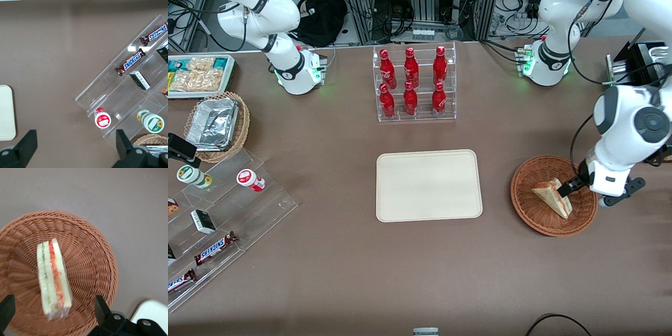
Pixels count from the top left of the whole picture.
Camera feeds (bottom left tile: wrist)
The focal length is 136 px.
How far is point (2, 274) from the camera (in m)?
0.324
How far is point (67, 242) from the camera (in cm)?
32.2
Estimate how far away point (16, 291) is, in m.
0.335
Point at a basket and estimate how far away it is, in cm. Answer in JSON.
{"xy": [93, 248], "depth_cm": 31.2}
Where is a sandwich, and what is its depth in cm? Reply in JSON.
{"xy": [53, 280], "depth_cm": 24.3}
